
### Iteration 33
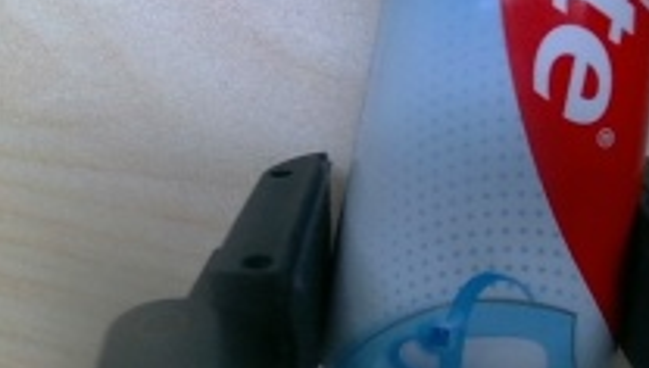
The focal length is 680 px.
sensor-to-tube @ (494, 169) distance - 7.2 cm.
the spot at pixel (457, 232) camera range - 7.3 cm.
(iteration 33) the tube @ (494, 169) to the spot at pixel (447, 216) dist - 0.7 cm.

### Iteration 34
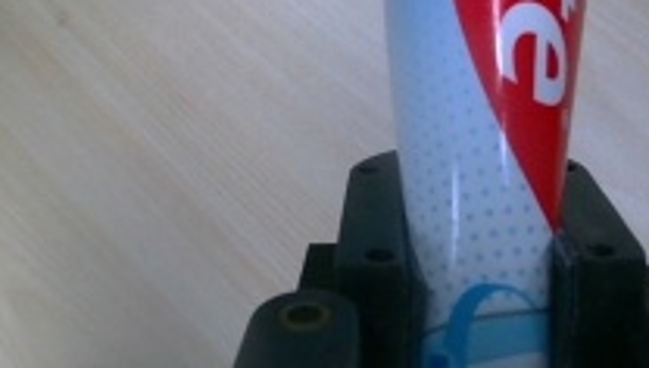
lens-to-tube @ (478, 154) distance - 7.7 cm.

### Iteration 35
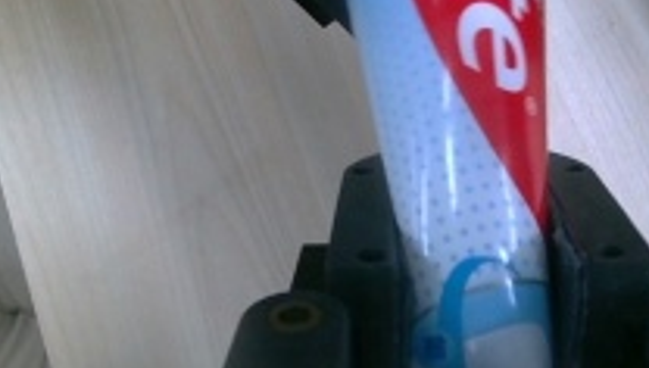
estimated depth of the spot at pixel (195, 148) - 24.3 cm.
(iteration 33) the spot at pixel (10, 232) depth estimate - 12.0 cm.

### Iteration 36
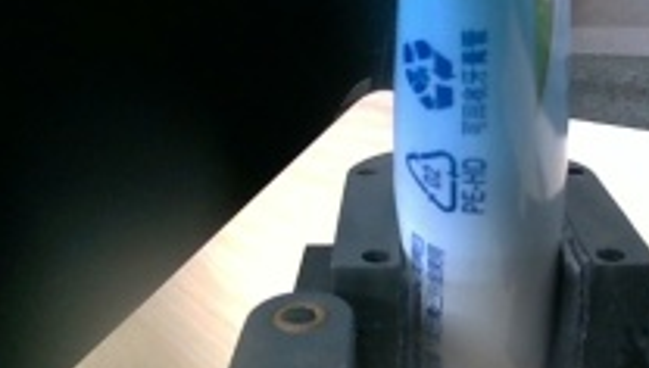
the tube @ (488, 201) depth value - 7.3 cm.
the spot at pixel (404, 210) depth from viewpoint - 7.8 cm.

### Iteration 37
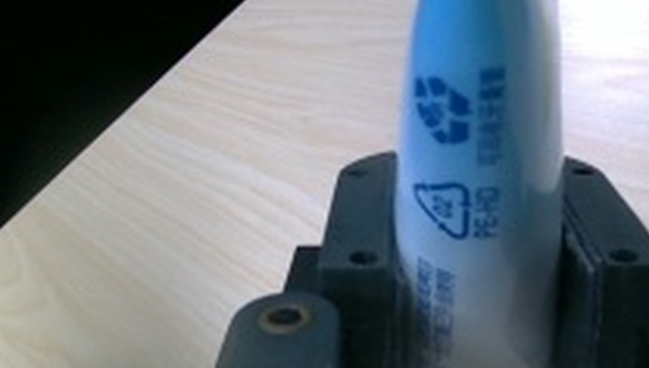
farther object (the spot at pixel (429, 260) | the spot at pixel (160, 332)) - The spot at pixel (160, 332).

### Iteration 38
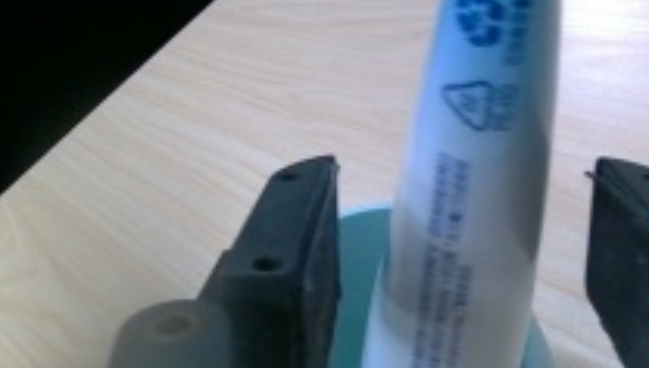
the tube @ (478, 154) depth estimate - 7.5 cm.
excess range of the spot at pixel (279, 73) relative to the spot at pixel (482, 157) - 36.8 cm.
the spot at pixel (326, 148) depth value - 36.9 cm.
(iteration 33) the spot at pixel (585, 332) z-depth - 7.3 cm.
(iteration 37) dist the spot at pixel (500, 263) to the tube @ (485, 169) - 1.1 cm.
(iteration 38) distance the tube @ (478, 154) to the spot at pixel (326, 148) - 29.5 cm.
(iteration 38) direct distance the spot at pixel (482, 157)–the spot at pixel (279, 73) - 37.7 cm.
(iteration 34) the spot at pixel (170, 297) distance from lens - 23.4 cm.
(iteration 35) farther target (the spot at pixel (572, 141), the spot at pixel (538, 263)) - The spot at pixel (572, 141).
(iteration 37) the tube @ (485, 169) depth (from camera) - 7.1 cm.
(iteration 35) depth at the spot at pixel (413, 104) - 7.7 cm.
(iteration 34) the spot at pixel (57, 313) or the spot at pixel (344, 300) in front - The spot at pixel (344, 300).
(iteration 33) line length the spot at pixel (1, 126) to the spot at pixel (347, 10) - 6.1 cm.
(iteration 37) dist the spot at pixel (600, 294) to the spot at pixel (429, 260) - 1.9 cm.
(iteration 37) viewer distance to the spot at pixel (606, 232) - 7.9 cm.
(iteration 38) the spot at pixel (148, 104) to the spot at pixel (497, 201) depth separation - 42.0 cm.
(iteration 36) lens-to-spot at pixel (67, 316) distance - 125.5 cm.
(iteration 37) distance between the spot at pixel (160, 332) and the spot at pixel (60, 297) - 9.1 cm.
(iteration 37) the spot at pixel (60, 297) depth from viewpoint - 40.3 cm.
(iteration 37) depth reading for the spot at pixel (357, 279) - 7.6 cm.
